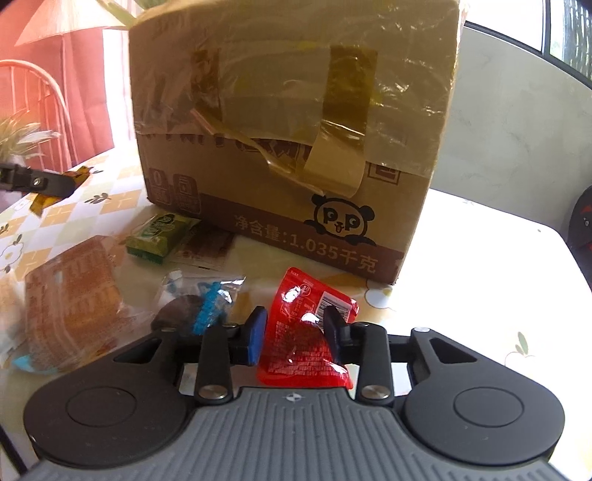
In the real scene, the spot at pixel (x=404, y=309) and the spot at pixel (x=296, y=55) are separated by 0.192 m, point to point.
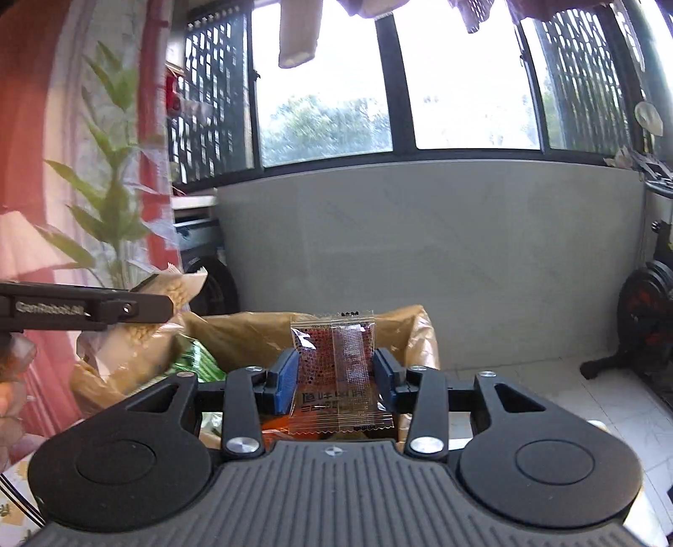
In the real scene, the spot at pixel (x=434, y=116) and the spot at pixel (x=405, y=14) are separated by 0.622 m, point to point.
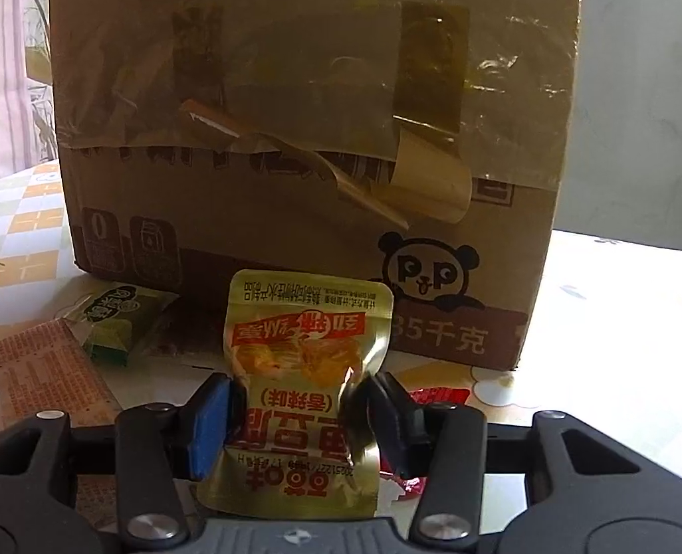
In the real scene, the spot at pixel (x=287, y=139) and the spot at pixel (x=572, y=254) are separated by 0.277 m, point to point.
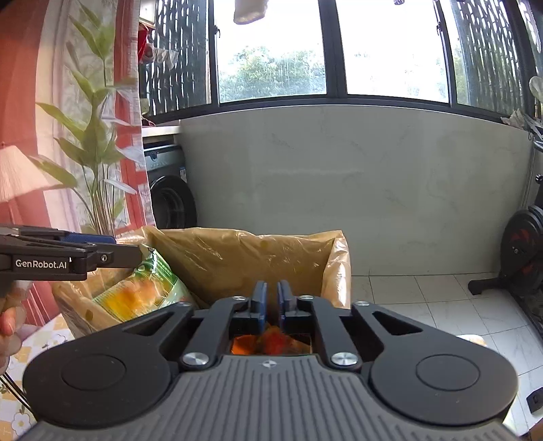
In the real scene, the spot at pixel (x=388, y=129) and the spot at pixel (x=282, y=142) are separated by 0.567 m, point to point.
